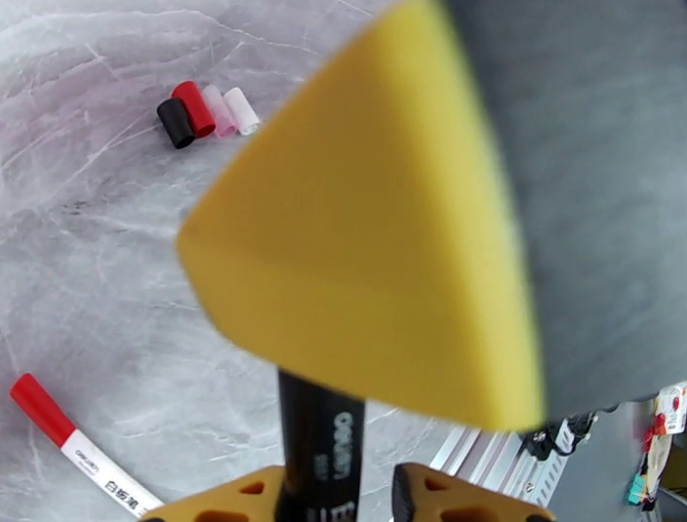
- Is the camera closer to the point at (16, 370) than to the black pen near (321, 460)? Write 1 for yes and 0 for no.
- 0
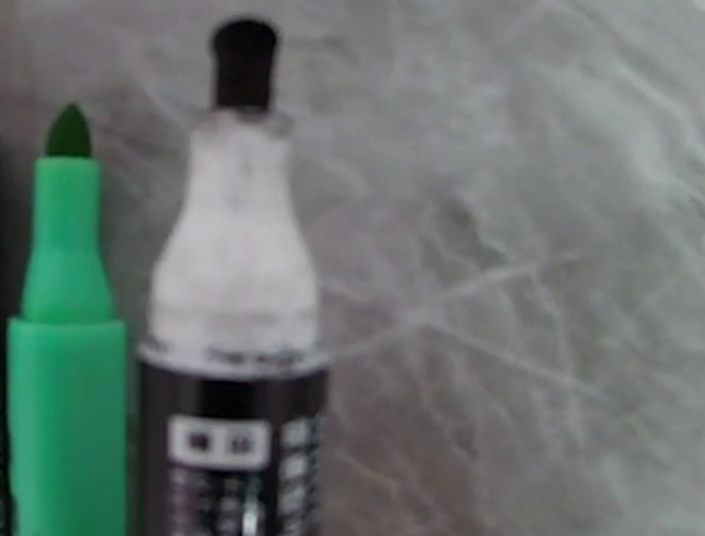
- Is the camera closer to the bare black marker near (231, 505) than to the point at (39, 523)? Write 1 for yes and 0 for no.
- 1
